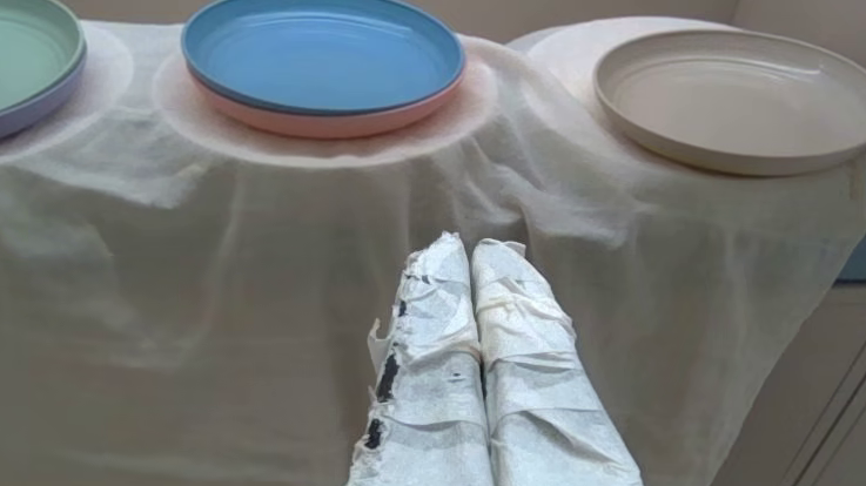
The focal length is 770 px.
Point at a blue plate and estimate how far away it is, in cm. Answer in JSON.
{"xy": [296, 48], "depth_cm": 56.9}
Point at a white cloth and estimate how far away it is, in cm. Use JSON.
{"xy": [52, 312], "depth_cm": 45.0}
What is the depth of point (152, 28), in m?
0.603
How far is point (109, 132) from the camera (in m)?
0.486
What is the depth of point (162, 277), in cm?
46.3
